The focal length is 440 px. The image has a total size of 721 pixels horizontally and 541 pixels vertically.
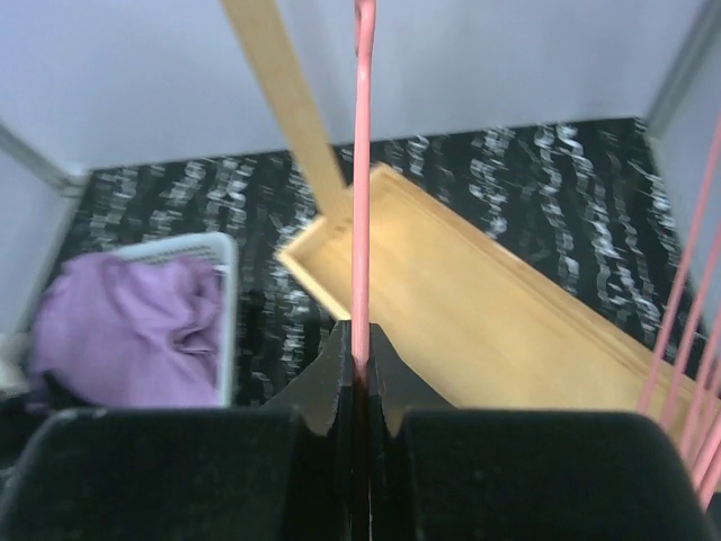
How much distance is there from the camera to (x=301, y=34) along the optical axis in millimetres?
644

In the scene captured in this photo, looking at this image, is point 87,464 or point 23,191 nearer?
point 87,464

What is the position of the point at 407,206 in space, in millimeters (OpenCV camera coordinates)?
(71, -115, 743)

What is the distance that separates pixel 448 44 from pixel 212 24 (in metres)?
0.35

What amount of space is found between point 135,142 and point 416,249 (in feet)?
2.00

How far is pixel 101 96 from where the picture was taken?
769mm

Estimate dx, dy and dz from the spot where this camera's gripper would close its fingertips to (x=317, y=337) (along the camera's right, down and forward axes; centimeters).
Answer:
(-7.2, 7.6, 52.8)

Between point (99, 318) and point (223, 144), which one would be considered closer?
point (99, 318)

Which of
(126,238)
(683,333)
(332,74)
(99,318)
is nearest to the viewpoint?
(683,333)

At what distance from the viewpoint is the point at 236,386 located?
66.7 centimetres

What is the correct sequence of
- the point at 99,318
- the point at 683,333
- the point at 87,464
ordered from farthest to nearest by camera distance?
the point at 99,318 → the point at 683,333 → the point at 87,464

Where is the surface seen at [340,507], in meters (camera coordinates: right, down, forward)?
(-0.003, 0.032, 0.061)

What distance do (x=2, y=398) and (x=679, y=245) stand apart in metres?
0.87

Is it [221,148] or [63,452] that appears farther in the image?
[221,148]

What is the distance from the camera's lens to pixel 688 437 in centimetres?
49.5

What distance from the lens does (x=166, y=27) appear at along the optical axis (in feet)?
2.10

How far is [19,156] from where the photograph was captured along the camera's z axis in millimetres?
883

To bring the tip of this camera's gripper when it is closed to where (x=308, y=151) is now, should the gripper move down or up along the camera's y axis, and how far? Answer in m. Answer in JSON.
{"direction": "up", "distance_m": 0.177}

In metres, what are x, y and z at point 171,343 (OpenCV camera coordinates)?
(-0.249, 0.088, 0.566)

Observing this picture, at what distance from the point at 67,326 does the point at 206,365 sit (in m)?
0.20

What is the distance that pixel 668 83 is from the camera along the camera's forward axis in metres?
0.67

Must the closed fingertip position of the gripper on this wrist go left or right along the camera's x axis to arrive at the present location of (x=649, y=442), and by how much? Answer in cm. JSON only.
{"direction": "right", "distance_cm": 2.3}

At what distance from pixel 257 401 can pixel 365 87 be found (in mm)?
599

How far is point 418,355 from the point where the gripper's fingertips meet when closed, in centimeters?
49.4

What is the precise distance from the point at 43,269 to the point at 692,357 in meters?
1.10

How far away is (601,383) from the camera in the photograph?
1.846 feet

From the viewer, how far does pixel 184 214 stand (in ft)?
2.78
